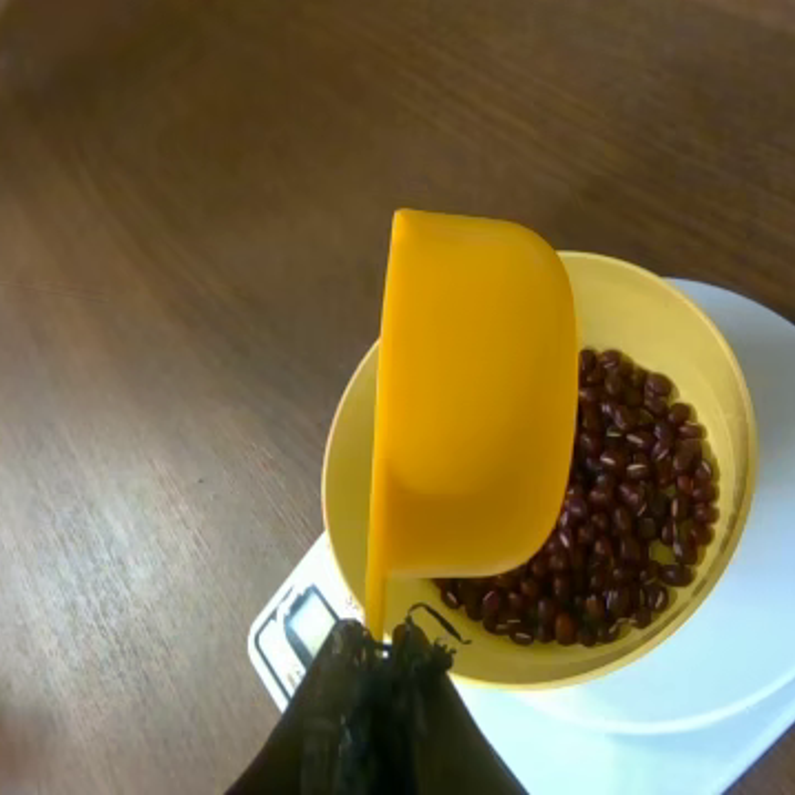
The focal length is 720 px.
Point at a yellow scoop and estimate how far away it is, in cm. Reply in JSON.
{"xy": [477, 362], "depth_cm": 10.2}
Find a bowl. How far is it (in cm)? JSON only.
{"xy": [641, 319], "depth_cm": 20.5}
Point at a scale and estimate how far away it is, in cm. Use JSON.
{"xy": [665, 727], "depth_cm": 19.5}
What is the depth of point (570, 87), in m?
0.34
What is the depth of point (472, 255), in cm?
10.8
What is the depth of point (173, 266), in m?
0.44
